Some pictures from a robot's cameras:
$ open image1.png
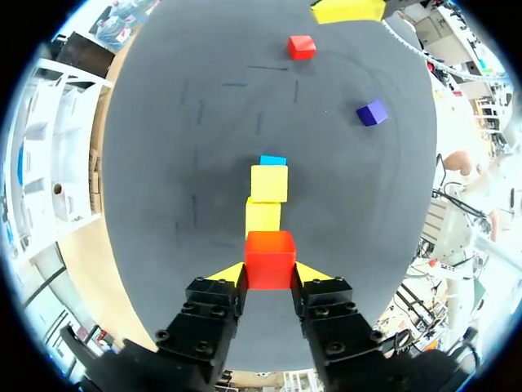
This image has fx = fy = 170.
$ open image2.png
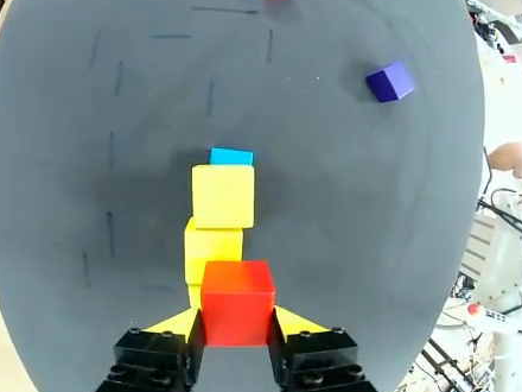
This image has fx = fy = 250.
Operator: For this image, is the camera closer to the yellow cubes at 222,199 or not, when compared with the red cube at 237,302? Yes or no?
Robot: no
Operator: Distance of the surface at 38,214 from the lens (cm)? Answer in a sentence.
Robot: It's about 17.9 centimeters away.
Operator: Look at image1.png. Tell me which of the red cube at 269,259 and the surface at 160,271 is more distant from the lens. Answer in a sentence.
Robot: That would be the surface at 160,271.
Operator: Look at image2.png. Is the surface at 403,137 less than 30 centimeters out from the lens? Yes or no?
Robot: yes
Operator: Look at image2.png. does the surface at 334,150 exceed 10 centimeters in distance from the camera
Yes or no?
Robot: yes
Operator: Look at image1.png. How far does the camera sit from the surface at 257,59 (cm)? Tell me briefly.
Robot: Approximately 19.1 centimeters.
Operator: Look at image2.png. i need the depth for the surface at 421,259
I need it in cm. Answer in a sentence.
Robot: I'd say 26.3 centimeters.
